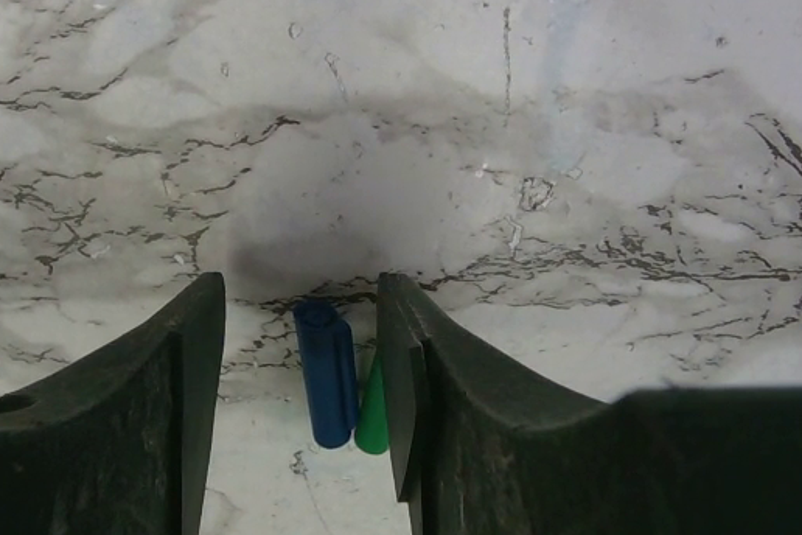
**Question:** On the screen, which way vertically is the green cap near column 373, row 426 from the dark blue pen cap near column 324, row 333? Up or down? Return JSON.
**Answer:** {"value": "down"}

**Question:** Does the width of the dark blue pen cap near column 324, row 333 exceed 1 in? Return JSON.
**Answer:** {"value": false}

